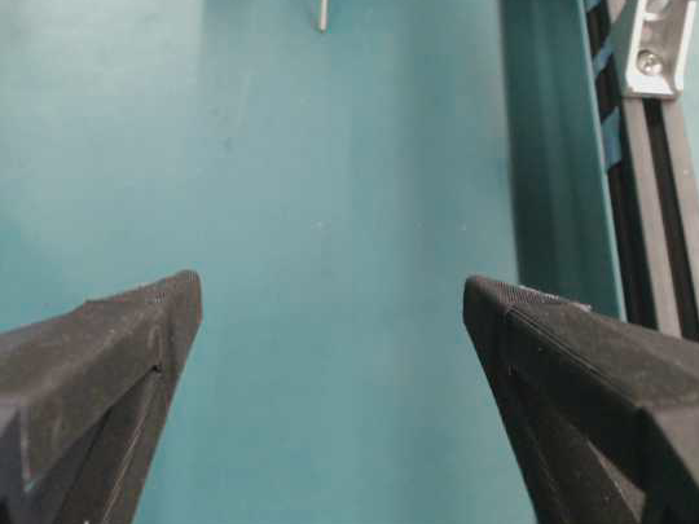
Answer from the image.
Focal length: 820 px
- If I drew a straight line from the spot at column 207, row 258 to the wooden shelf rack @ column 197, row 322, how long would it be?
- No wooden shelf rack in view
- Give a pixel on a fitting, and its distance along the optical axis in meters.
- column 654, row 31, 0.275 m
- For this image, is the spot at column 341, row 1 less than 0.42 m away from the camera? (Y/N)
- Y
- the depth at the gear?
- Gear not found
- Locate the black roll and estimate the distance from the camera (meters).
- Black roll not visible
